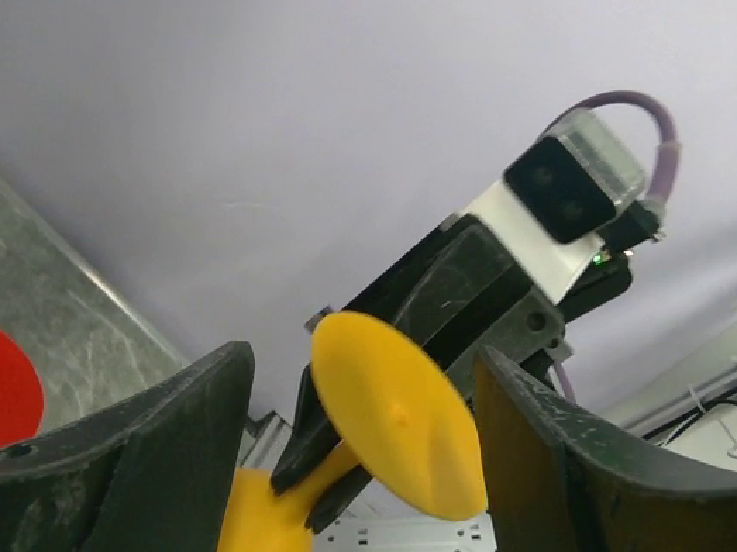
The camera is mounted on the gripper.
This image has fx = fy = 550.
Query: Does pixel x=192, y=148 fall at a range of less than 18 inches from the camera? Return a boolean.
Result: False
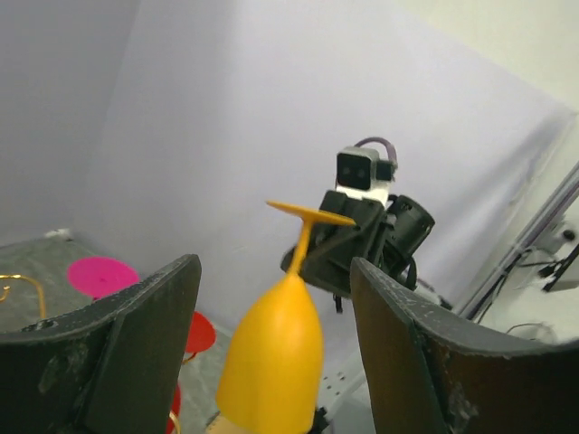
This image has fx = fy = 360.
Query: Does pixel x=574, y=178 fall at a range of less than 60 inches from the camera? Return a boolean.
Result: True
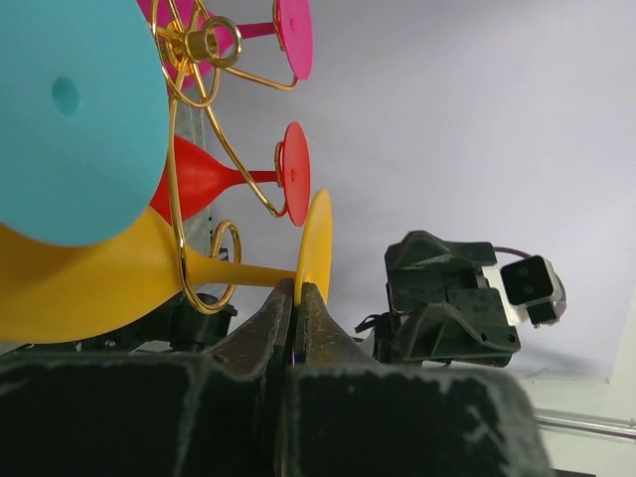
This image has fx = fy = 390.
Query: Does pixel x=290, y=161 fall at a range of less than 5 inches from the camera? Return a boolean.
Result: False
